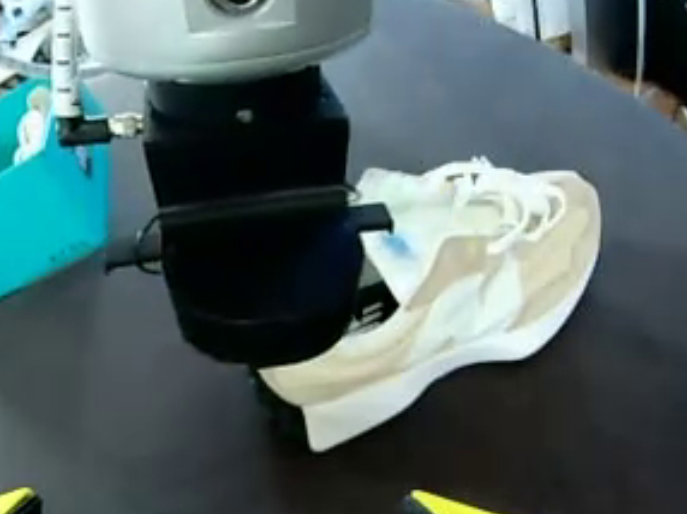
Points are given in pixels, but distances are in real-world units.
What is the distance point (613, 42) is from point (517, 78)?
1.86 metres

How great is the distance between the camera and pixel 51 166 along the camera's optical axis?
1.462ft

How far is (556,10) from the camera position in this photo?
189.1 centimetres

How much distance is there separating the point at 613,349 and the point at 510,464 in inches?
4.55

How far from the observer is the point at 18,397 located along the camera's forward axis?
15.32 inches

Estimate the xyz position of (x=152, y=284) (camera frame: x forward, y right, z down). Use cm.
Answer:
(46.0, -18.1, 2.5)

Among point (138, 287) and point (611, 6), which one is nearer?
point (138, 287)

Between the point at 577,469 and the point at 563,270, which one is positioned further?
the point at 563,270

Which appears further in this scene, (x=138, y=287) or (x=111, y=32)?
(x=138, y=287)

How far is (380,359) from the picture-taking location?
278mm

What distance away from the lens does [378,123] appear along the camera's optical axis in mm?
574

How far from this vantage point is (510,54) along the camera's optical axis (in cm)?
64.4

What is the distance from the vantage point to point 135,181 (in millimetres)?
609

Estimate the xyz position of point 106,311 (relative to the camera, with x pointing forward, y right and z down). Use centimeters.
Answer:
(44.8, -22.5, 5.0)

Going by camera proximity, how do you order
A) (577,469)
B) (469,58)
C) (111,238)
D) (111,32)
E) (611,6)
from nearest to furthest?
(111,32)
(577,469)
(111,238)
(469,58)
(611,6)

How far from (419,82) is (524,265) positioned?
39.3cm

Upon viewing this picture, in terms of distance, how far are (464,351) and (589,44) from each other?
2174 millimetres

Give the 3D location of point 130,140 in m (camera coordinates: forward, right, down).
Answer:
(0.696, -0.307, -0.180)

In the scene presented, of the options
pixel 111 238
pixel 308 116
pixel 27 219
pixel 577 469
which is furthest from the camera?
pixel 111 238

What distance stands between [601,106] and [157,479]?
0.59 m

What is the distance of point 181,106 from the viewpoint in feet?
0.50

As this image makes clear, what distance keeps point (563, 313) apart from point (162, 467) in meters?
0.30

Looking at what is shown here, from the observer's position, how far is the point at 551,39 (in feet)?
6.55
